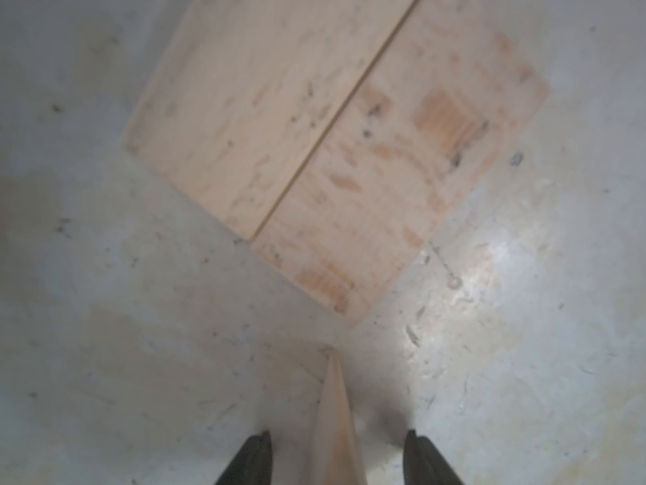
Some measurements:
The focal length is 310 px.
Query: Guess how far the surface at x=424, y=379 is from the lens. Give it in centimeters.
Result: approx. 8.3 centimeters
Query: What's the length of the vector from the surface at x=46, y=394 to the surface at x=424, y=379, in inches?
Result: approx. 4.0 inches
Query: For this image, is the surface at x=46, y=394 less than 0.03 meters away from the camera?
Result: no
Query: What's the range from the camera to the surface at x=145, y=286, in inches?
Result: approx. 2.9 inches
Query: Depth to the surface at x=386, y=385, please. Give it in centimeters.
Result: approx. 8.3 centimeters
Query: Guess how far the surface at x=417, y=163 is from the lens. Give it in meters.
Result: approx. 0.065 meters
